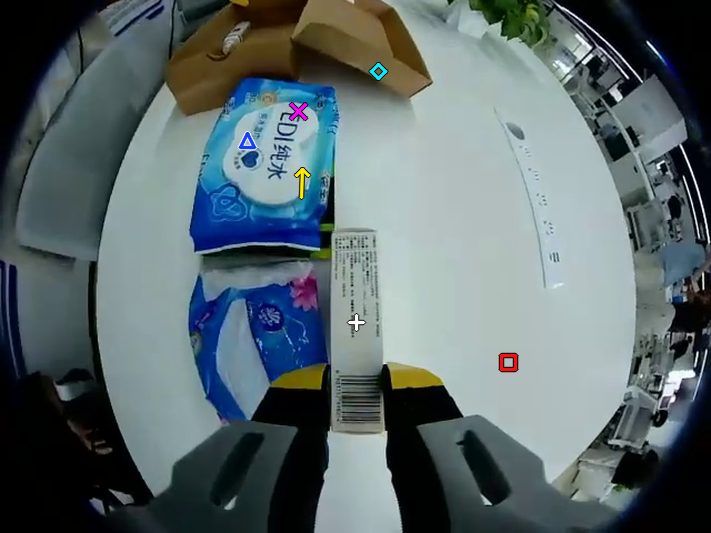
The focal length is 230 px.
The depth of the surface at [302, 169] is 16.8 centimetres.
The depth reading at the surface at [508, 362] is 20.1 centimetres.
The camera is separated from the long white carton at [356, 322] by 12.0 centimetres.
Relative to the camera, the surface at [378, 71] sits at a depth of 18.5 centimetres.
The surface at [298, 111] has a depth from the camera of 17.8 centimetres.
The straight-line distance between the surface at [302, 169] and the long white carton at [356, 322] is 12.2 centimetres.
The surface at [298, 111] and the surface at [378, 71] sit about 9.9 centimetres from each other.
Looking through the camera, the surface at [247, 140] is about 15.9 centimetres away.
